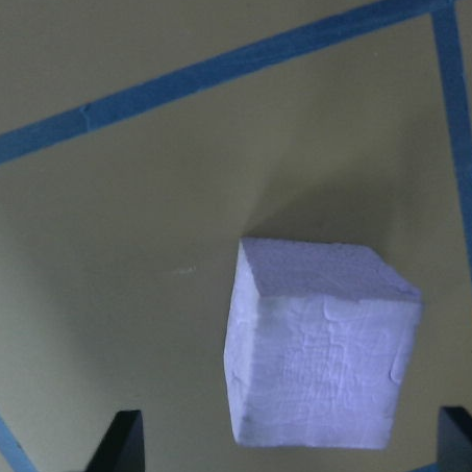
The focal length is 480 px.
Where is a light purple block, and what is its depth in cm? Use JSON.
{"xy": [320, 349], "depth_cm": 16.1}
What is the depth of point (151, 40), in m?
0.176
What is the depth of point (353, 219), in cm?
21.1
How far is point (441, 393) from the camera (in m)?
0.252
